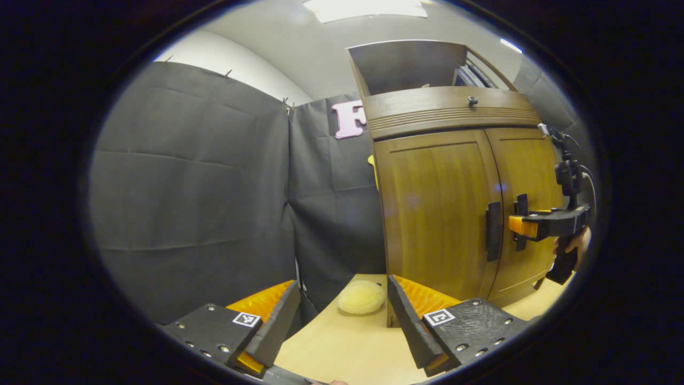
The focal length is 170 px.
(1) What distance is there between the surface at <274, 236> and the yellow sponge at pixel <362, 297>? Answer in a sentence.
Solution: The direct distance between the surface at <274, 236> and the yellow sponge at pixel <362, 297> works out to 624 millimeters.
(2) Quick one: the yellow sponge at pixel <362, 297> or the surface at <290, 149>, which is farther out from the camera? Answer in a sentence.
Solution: Between the yellow sponge at pixel <362, 297> and the surface at <290, 149>, the one that lies farther from the camera is the surface at <290, 149>.
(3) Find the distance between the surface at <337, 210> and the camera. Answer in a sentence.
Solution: The distance from the camera to the surface at <337, 210> is 1027 millimeters.
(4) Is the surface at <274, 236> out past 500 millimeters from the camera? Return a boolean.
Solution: True
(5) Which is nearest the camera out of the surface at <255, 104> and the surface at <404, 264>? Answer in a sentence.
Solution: In the comparison between the surface at <255, 104> and the surface at <404, 264>, the closer to the camera is the surface at <404, 264>.
